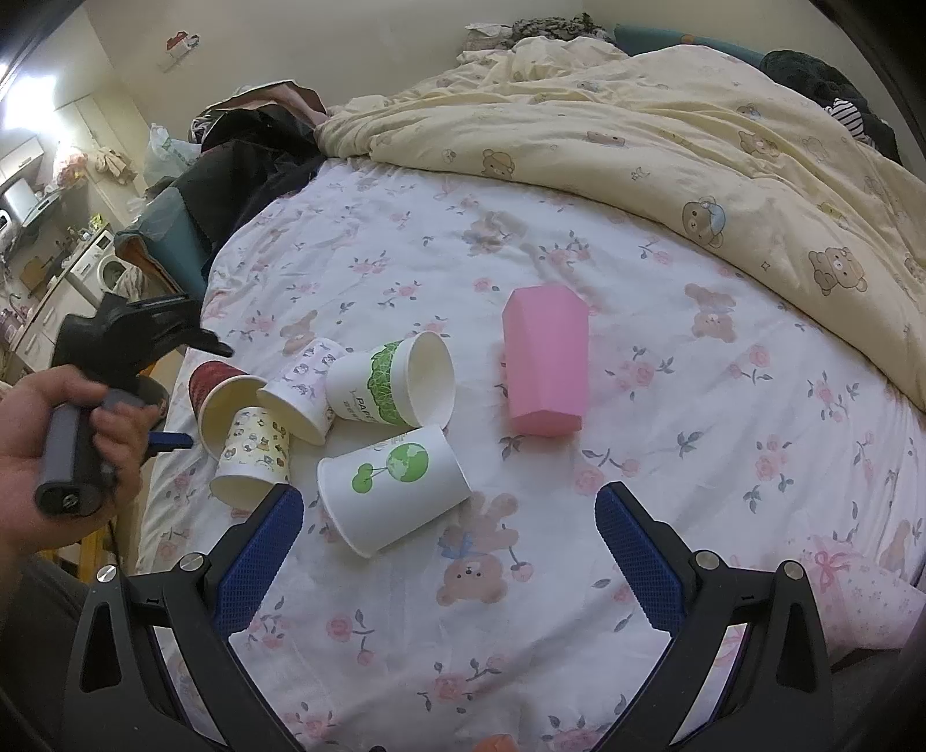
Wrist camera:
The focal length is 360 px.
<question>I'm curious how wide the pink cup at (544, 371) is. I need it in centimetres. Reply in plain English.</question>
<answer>Width-wise, the pink cup at (544, 371) comes in at 5.9 centimetres.</answer>
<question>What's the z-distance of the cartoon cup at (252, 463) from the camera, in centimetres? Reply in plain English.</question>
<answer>In this image, the depth of the cartoon cup at (252, 463) is roughly 22.2 centimetres.</answer>
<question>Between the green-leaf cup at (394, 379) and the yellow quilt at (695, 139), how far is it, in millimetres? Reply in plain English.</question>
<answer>Straight-line distance, the yellow quilt at (695, 139) to the green-leaf cup at (394, 379): 505 millimetres.</answer>
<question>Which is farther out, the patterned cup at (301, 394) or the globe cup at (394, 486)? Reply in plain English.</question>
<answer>Of the two, the patterned cup at (301, 394) and the globe cup at (394, 486), the farther is the patterned cup.</answer>
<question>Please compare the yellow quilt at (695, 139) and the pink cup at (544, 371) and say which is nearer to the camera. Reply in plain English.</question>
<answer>Looking at the yellow quilt at (695, 139) and the pink cup at (544, 371), what sits nearer the lens is the pink cup.</answer>
